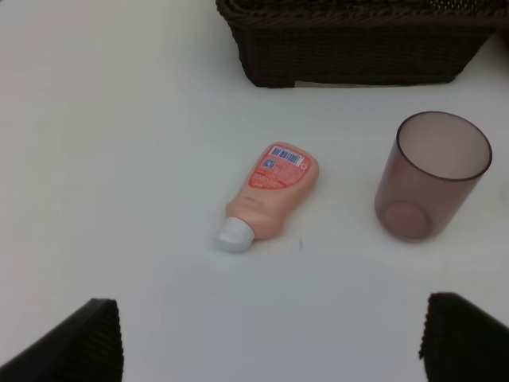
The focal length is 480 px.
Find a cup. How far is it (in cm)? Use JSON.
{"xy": [429, 176], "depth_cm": 34.6}
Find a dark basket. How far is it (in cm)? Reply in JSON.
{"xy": [358, 40], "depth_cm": 47.2}
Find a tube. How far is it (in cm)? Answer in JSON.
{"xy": [270, 193], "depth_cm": 41.4}
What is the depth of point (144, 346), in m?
0.365
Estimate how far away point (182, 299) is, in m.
0.388
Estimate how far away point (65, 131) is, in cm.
49.2
